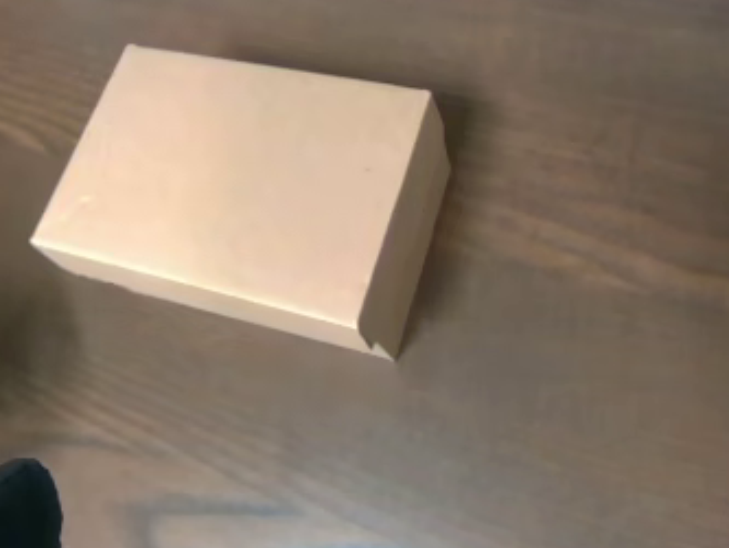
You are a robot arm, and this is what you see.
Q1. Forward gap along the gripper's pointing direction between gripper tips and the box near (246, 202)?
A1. 0.279 meters

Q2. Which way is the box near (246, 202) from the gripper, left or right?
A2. left

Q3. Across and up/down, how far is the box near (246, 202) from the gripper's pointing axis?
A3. 0.076 meters left and 0.060 meters down

